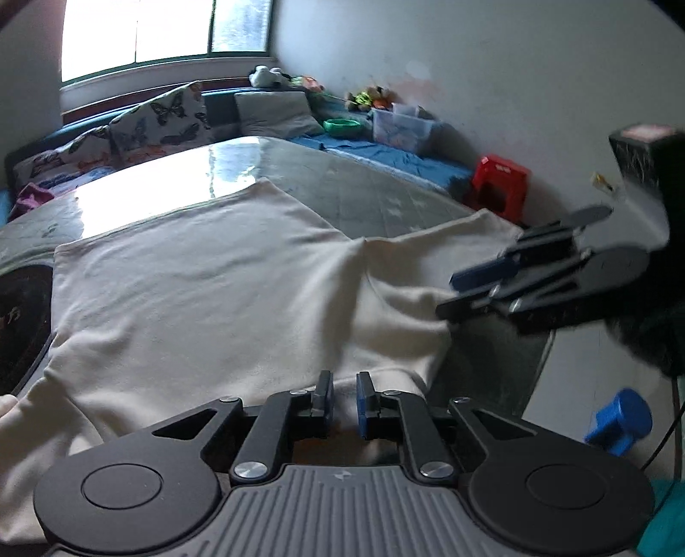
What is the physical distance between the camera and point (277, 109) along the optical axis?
6.560 feet

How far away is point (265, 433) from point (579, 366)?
1661 millimetres

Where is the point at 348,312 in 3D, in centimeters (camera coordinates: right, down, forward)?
(0.3, 0.7, 21.7)

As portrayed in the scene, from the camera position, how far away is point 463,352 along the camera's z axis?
0.218 meters

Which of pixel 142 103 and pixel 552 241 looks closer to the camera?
pixel 552 241

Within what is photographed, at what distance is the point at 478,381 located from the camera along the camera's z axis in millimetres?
199

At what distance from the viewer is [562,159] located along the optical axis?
1.513m

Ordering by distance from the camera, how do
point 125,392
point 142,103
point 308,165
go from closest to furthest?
point 125,392, point 308,165, point 142,103

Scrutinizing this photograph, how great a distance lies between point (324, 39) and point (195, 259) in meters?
2.999

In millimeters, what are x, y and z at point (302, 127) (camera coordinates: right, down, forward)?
(-309, -1269, 2058)

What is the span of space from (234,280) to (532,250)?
0.222 m

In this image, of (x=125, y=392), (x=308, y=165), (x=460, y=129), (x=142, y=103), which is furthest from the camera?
(x=460, y=129)

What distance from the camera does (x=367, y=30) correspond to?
6.156 feet

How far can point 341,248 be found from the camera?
10.44 inches

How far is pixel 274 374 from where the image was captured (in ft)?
0.589

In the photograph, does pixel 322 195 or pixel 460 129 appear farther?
pixel 460 129

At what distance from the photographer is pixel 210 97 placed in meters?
1.686

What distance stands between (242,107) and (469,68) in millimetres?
1607

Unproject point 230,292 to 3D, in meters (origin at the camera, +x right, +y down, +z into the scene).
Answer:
(-0.088, -0.007, 0.236)

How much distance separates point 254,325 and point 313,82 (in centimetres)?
290.0

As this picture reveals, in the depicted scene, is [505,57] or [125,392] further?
[505,57]

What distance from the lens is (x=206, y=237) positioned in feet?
0.963

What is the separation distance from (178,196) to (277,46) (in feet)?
10.903
